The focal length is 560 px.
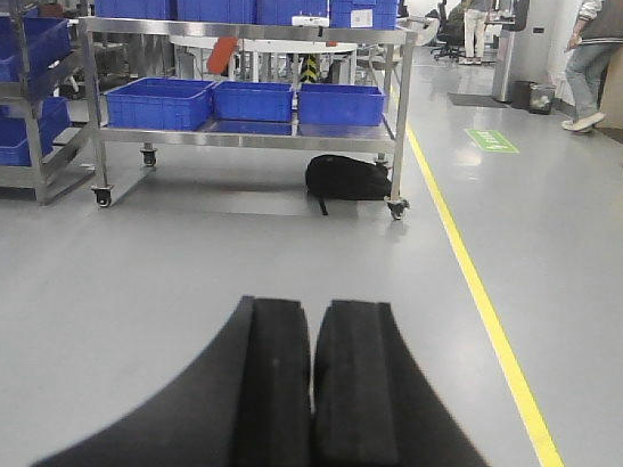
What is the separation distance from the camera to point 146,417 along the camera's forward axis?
2.94 inches

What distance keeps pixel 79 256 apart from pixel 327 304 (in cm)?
100.3

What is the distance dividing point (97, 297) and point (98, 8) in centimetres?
127.8

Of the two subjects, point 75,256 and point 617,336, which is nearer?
point 617,336

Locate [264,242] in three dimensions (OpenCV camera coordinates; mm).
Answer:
(-196, 36, 2378)

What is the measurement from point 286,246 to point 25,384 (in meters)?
1.116

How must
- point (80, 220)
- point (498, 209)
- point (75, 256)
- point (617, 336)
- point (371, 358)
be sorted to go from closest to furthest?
point (371, 358) < point (617, 336) < point (75, 256) < point (80, 220) < point (498, 209)

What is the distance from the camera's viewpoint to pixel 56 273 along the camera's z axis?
2.053 meters

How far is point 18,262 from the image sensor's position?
2131 millimetres

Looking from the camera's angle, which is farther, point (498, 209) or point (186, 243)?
point (498, 209)

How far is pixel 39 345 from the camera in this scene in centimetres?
166.2

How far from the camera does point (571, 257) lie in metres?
2.379

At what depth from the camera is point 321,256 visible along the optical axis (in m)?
2.270

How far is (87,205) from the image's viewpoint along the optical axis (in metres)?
2.671

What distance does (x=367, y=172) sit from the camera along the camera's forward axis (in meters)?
2.925

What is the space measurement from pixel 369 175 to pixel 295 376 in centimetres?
285.9

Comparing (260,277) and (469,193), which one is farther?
(469,193)

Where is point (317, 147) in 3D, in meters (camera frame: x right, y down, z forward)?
(0.029, -0.393, 2.551)

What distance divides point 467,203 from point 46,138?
7.090ft

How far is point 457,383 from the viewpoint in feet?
5.176

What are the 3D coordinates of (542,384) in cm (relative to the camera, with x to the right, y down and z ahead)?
(63.7, 41.5, 158.8)

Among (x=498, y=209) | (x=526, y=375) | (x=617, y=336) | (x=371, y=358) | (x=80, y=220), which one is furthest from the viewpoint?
(x=498, y=209)

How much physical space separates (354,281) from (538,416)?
31.30 inches
